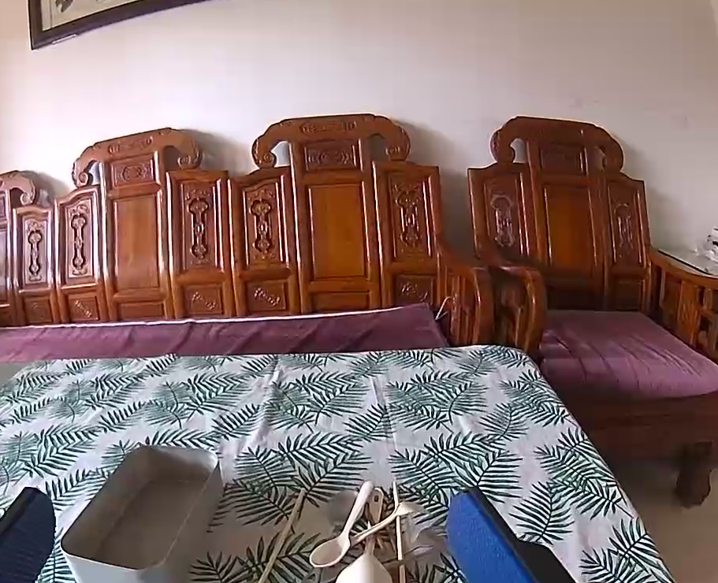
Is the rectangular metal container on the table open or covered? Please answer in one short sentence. The container is open at the top.
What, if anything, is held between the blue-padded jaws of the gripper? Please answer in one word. Nothing
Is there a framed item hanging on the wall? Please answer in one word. Yes
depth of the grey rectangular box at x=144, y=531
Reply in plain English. From the lens, the grey rectangular box at x=144, y=531 is about 0.46 meters away.
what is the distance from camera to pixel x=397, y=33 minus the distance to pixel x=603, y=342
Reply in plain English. The range offset of pixel x=397, y=33 beyond pixel x=603, y=342 is 0.28 meters.
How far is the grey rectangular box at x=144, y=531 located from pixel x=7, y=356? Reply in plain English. Between the grey rectangular box at x=144, y=531 and pixel x=7, y=356, the distance is 1.20 meters.
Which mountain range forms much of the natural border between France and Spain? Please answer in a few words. The Pyrenees
